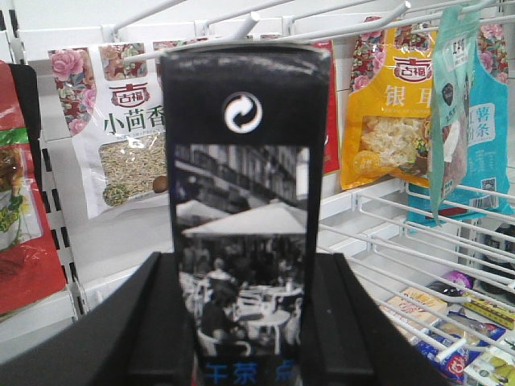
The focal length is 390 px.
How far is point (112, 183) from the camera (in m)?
0.427
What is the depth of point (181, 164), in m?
0.080
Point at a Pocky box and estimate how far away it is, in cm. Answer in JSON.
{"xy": [245, 104], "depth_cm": 7.4}
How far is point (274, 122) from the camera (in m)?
0.075
